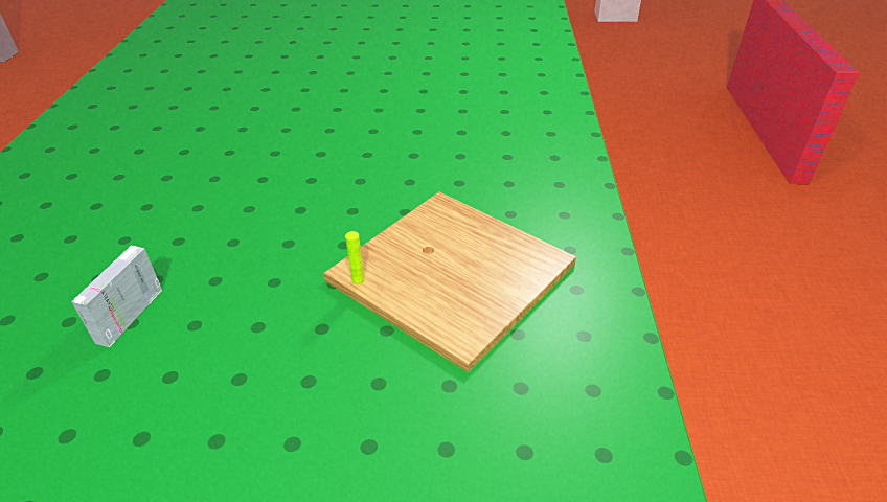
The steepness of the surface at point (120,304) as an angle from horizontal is 90 degrees.
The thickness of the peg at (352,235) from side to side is 1 centimeter.
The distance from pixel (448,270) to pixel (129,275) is 26 centimeters.
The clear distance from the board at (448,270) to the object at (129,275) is 14 centimeters.
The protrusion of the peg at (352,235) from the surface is 5 centimeters.
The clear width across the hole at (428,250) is 1 centimeter.
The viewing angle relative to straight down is 49 degrees.
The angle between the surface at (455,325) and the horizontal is 0 degrees.
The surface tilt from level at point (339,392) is 0 degrees.
